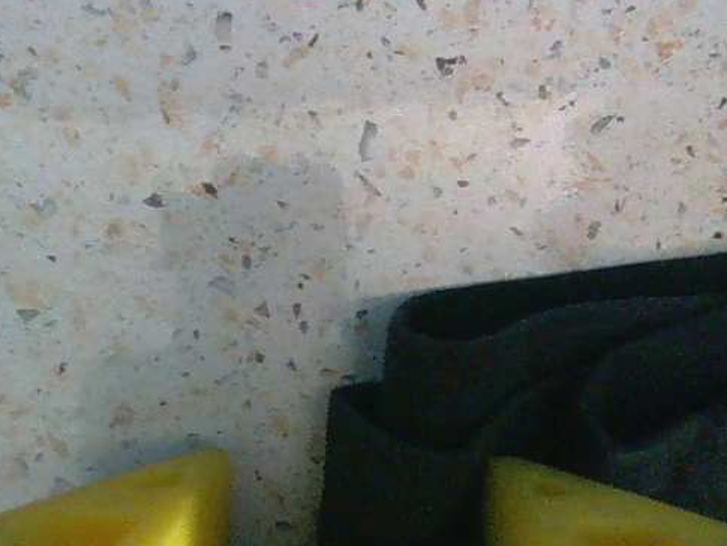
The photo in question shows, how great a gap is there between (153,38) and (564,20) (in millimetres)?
68

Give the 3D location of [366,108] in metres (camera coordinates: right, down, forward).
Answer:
(0.000, -0.026, 0.094)

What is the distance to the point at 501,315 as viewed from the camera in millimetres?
99

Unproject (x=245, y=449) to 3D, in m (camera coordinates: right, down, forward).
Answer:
(-0.019, 0.029, 0.094)

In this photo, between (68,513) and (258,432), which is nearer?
(68,513)

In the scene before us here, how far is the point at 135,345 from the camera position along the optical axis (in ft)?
0.29

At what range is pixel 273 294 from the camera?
93mm

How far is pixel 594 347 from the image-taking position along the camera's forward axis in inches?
3.62

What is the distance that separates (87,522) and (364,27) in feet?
0.27

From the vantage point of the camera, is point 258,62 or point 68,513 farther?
point 258,62

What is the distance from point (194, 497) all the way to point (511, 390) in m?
0.05

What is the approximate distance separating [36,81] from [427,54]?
0.198ft

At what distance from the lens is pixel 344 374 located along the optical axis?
97mm

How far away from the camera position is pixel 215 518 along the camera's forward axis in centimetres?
8.7

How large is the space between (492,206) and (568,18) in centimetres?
3.5

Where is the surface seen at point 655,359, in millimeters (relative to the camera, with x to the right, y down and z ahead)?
(46, 14, 93)

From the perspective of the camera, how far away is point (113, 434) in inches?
3.56

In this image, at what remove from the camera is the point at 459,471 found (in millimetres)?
84

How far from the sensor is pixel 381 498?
0.280 ft

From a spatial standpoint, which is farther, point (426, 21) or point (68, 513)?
point (426, 21)
